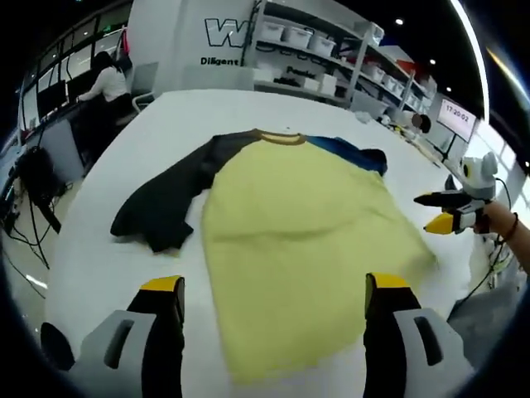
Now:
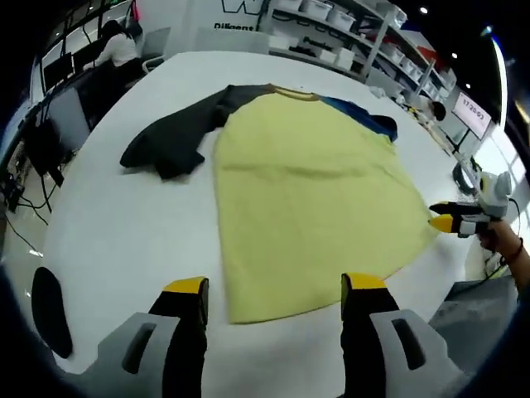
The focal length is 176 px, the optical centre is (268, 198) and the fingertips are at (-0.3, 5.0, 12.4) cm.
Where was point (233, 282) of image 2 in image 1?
[229, 343]
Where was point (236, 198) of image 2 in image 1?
[229, 272]
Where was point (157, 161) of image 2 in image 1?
[146, 232]
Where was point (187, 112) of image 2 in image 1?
[173, 175]
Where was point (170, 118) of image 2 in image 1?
[155, 184]
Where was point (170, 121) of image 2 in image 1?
[156, 187]
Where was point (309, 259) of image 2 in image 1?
[301, 322]
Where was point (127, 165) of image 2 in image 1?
[118, 234]
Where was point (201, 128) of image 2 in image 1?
[187, 193]
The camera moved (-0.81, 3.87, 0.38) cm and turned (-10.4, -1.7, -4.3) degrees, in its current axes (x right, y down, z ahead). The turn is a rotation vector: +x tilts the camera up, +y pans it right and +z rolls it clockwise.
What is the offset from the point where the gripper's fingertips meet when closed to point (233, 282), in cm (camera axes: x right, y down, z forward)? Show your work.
Match in image 1: (229, 343)
Lens distortion: too large to triangulate
Depth ~ 12.2 cm
Right of the camera ~ -2.7 cm
Down from the camera ~ 6.5 cm
From the fingertips = (right, down, depth) - fingertips = (-2.7, 6.5, 12.2) - (-0.3, 5.0, 12.4) = (-2.4, 1.5, -0.2) cm
Between the fingers? maybe
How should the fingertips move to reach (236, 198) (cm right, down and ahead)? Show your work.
Match in image 1: (229, 272)
Lens distortion: too large to triangulate
Depth ~ 16.6 cm
Right of the camera = (x - centre x) * depth / focal length = (236 - 268) * 16.6 / 176 = -3.0 cm
Down from the camera = (y - centre y) * depth / focal length = (198 - 198) * 16.6 / 176 = 0.0 cm
From the fingertips = (right, down, depth) - fingertips = (-3.0, 0.0, 16.6) - (-0.3, 5.0, 12.4) = (-2.7, -5.0, 4.2) cm
Between the fingers? no
